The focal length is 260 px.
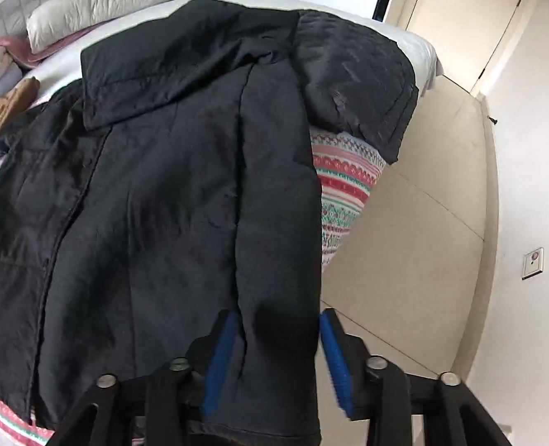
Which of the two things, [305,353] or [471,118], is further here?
[471,118]

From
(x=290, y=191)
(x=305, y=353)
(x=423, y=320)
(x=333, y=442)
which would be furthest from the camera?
(x=423, y=320)

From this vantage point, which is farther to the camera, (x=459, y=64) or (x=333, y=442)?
(x=459, y=64)

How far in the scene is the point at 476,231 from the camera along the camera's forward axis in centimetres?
79.4

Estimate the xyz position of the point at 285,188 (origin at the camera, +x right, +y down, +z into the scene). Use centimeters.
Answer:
(0.6, -2.0, 14.8)

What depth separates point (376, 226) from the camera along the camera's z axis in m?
0.747

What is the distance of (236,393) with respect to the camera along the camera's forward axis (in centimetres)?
10.6

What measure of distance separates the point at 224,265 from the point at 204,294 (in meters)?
0.021

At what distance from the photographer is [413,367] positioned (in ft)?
1.824

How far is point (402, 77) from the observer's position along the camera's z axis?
316mm

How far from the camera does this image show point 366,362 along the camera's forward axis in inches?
2.85

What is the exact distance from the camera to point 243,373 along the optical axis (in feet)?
0.365

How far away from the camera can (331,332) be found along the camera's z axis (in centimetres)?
9.5

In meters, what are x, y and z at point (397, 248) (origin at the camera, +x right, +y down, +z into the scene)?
(0.376, 0.072, 0.721)

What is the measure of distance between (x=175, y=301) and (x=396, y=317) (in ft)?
2.157

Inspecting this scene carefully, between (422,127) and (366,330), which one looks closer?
(366,330)

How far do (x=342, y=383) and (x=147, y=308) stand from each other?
0.126 meters

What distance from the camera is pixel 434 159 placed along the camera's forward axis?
37.22 inches

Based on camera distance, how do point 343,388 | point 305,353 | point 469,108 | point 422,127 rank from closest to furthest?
point 343,388 < point 305,353 < point 422,127 < point 469,108

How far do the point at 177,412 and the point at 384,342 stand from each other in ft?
2.233

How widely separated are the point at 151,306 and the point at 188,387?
0.097 meters

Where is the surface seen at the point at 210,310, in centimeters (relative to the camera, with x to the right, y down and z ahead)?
(-3.7, 4.9, 13.8)

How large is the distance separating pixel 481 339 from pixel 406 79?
710mm
